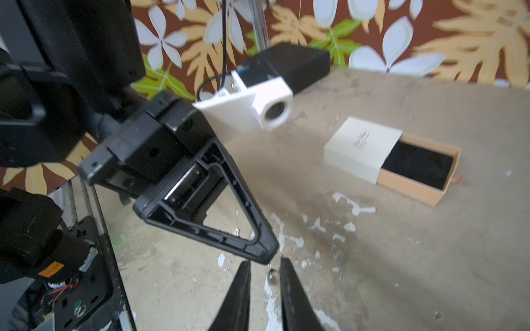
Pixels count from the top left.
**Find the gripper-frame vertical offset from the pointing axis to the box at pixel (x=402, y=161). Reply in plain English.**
It's 3.5 centimeters down in the gripper's frame.

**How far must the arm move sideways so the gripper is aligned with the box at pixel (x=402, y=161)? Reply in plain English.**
I'd say 21.0 centimeters to the right.

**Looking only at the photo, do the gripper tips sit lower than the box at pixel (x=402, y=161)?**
Yes.

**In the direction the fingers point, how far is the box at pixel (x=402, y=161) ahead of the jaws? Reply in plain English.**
About 19.7 centimeters.

